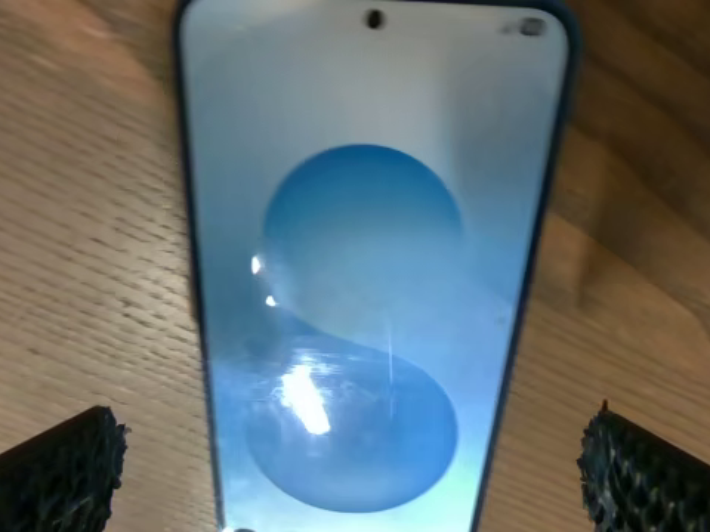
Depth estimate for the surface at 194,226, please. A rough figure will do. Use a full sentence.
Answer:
The surface at 194,226 is at a depth of 10 cm.
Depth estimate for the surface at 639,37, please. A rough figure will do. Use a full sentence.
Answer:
The surface at 639,37 is at a depth of 10 cm.
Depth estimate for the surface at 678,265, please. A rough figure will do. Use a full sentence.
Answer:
The surface at 678,265 is at a depth of 11 cm.
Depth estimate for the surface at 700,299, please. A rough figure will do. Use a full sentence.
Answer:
The surface at 700,299 is at a depth of 12 cm.
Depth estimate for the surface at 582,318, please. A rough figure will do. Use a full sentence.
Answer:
The surface at 582,318 is at a depth of 12 cm.
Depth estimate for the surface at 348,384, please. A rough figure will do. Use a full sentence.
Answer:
The surface at 348,384 is at a depth of 12 cm.
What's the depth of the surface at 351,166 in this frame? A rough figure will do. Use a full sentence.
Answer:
The distance between the lens and the surface at 351,166 is 10 cm.
